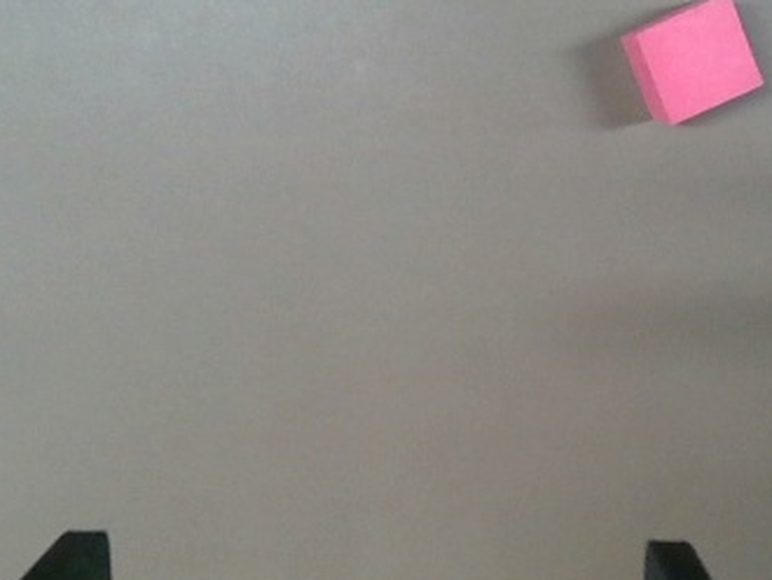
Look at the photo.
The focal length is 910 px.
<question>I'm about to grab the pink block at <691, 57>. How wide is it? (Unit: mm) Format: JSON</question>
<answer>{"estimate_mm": 66}</answer>
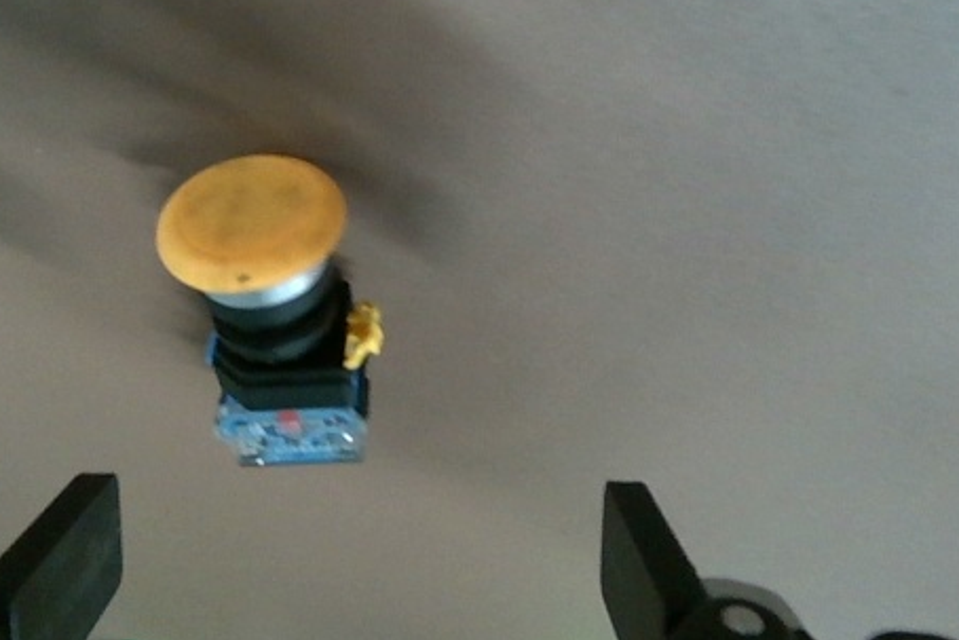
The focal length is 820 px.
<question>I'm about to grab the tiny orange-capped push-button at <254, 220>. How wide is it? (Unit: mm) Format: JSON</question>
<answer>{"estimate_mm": 39}</answer>
